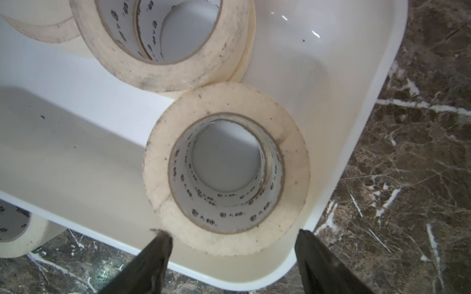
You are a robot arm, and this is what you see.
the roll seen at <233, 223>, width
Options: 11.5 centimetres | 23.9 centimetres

11.5 centimetres

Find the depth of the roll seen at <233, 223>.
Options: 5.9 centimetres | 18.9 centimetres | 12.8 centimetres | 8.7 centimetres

12.8 centimetres

